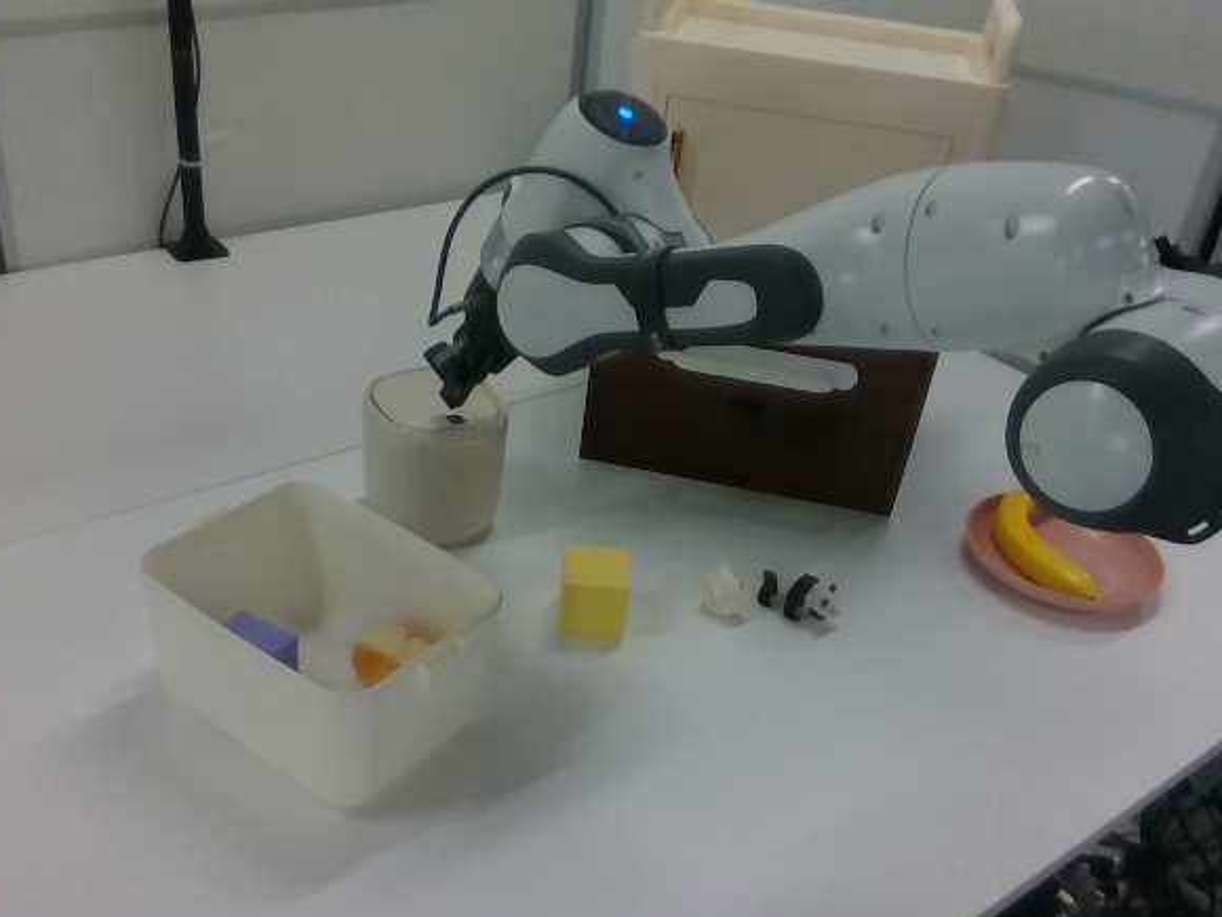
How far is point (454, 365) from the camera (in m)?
1.110
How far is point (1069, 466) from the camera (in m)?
0.643
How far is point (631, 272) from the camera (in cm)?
83.0
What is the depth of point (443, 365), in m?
1.097
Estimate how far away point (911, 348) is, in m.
0.783
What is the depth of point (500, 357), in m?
1.144
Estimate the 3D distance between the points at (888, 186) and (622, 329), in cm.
18.9
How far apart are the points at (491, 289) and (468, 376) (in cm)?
11.4
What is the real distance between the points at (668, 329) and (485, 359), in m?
0.319
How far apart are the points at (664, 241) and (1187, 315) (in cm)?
36.7
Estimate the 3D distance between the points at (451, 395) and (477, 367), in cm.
5.8
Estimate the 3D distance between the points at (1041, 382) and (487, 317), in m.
0.518
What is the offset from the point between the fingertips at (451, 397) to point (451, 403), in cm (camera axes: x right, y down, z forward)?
0.1, 0.7, -0.9
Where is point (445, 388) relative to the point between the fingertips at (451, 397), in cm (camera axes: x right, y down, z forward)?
-0.4, -0.6, -2.2
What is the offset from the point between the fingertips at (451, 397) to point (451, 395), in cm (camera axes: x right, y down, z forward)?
0.2, 0.0, -2.4
